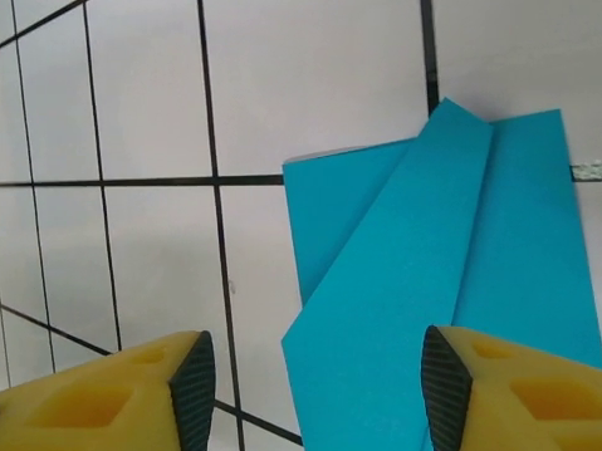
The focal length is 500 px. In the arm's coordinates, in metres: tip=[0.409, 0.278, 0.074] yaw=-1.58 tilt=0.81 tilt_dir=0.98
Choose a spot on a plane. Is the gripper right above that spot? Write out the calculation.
Plane: at (446, 266)
Spot straight below the gripper: (458, 284)
Offset right in the picture ~ -0.003 m
Offset up in the picture ~ 0.005 m
Picture right, in the arm's axes = (cos(yaw), sin(yaw)) = (cos(-1.58), sin(-1.58)) = (-0.009, -1.000)
Picture up, in the arm's axes = (-sin(yaw), cos(yaw)) = (1.000, -0.009)
Move = offset right * picture right + offset up * picture up = -0.003 * (-0.009, -1.000) + 0.005 * (1.000, -0.009) = (0.005, 0.003) m
Target = tip + move = (0.409, 0.278) + (0.005, 0.003) = (0.414, 0.281) m
Length of the move = sqrt(0.005**2 + 0.003**2) = 0.006 m
Lined up (within 0.02 m)? 0.006 < 0.02, so yes
